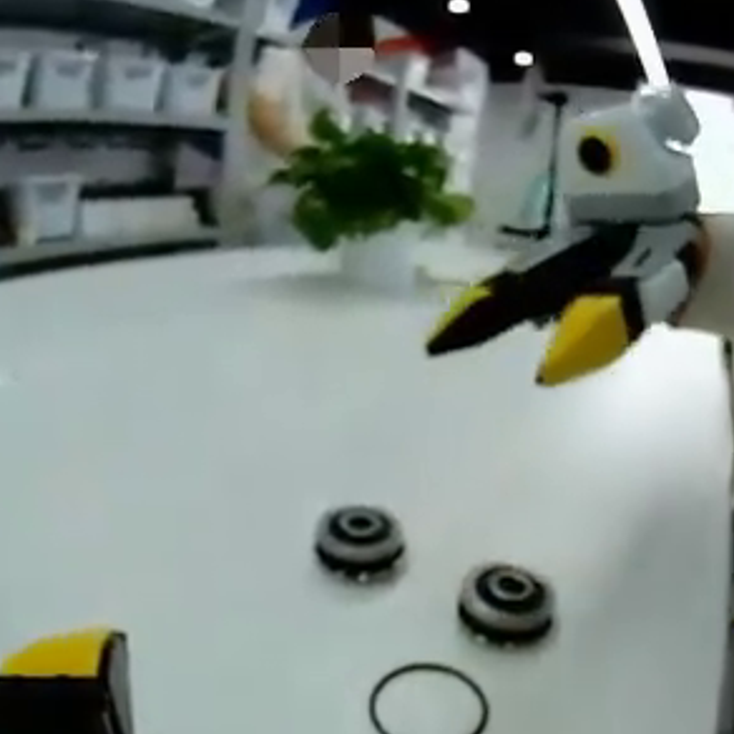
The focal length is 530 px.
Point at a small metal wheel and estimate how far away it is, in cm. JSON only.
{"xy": [355, 536], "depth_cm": 23.7}
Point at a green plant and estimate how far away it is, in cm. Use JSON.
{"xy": [368, 182], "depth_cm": 82.3}
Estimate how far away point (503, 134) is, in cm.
452.2
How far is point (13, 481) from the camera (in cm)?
25.6
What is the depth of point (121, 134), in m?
2.122
